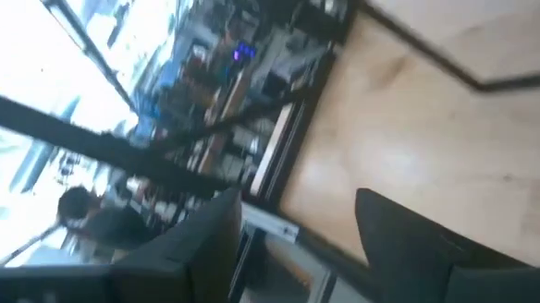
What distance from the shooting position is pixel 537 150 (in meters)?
0.187

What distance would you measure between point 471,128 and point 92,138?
47.2 centimetres

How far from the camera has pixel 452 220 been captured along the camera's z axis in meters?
0.224

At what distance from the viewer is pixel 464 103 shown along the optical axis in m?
0.255

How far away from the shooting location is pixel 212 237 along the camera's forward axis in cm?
6.8

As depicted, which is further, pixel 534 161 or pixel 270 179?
pixel 270 179

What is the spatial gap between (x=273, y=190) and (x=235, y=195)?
44.4 cm

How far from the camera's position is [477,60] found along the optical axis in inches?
10.27

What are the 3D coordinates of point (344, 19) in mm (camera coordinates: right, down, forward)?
(141, -250, 564)

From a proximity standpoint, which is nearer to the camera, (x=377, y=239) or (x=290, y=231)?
(x=377, y=239)

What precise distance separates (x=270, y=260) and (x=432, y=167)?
0.316 m

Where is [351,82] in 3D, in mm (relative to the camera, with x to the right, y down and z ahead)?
(130, -109, 473)

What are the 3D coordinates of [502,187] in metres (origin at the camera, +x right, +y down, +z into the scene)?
(0.158, 0.025, 0.198)

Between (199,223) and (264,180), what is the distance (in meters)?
0.472

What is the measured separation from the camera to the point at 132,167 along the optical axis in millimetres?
460

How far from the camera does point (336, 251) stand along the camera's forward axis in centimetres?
34.0

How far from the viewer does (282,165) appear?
0.542 metres

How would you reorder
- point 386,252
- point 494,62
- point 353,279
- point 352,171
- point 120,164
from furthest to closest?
1. point 120,164
2. point 352,171
3. point 353,279
4. point 494,62
5. point 386,252

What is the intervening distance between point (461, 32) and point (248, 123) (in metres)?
0.324

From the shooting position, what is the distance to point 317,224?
0.409 metres

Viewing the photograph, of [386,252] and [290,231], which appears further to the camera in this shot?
[290,231]

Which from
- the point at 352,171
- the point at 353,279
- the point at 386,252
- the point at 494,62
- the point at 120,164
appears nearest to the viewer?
the point at 386,252

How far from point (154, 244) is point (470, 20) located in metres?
0.350
